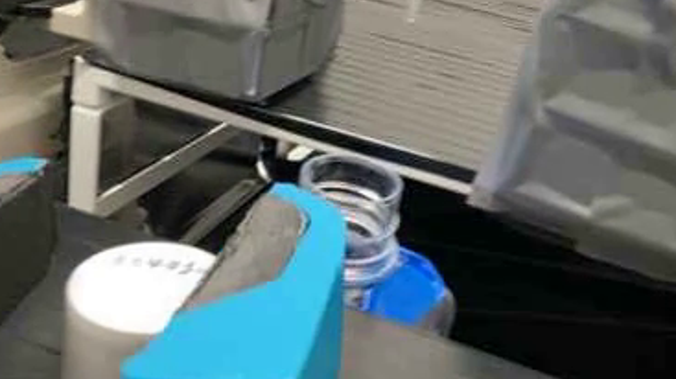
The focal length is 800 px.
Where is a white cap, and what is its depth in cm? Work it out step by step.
Pixel: (124, 291)
Endpoints: (63, 367), (167, 243)
Apparent size = sqrt((167 - 63)**2 + (367 - 243)**2) = 162 px
True size ~ 3.6 cm
Distance from the camera = focal length * true size / apparent size = 800 * 3.6 / 162 = 17.8 cm
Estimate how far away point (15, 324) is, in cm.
20.8
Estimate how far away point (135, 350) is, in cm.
17.3
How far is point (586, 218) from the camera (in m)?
0.310
